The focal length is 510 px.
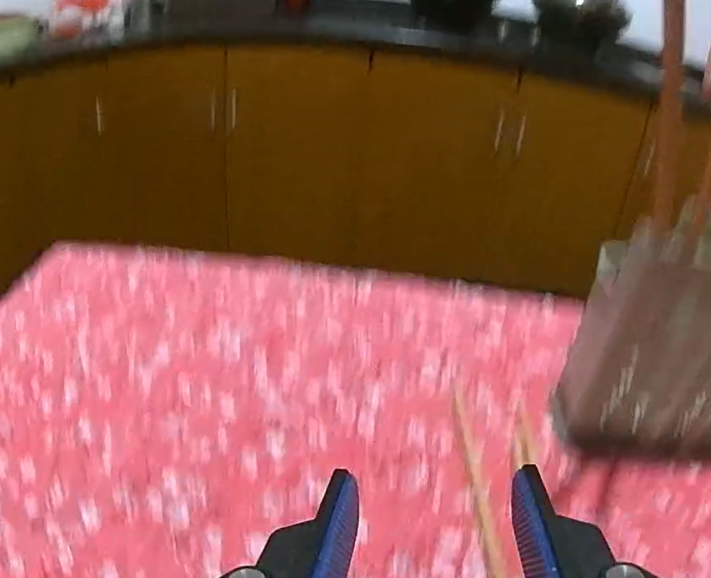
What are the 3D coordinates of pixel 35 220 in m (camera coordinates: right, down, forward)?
(-1.107, -0.264, 1.514)

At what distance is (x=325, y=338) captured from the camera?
13.68 inches

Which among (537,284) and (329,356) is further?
(537,284)

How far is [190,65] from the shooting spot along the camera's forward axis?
4.057 feet

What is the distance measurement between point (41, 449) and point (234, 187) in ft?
4.07

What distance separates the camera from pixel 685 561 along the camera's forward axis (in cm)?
20.0

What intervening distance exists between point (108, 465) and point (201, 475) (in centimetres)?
5.5

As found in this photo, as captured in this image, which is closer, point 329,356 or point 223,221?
point 329,356

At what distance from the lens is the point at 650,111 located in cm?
116.7

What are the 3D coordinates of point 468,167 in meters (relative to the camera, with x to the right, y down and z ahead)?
(0.291, -0.329, 1.326)

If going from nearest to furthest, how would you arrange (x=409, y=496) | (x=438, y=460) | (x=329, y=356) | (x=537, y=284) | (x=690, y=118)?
(x=409, y=496), (x=438, y=460), (x=329, y=356), (x=690, y=118), (x=537, y=284)

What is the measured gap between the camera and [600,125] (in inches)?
47.70

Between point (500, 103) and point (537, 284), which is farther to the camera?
point (537, 284)

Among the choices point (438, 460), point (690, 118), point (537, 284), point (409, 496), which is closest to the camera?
point (409, 496)

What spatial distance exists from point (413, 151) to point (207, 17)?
96.5 cm

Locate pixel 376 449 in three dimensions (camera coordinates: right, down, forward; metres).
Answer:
(0.010, 0.086, 0.269)

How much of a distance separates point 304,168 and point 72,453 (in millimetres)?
1196

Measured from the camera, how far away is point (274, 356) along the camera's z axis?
330 mm

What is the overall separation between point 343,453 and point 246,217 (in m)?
1.28

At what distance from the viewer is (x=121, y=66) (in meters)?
1.24

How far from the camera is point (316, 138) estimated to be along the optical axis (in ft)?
4.34

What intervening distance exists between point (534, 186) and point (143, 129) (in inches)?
43.52

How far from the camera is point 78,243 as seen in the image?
1.55 meters
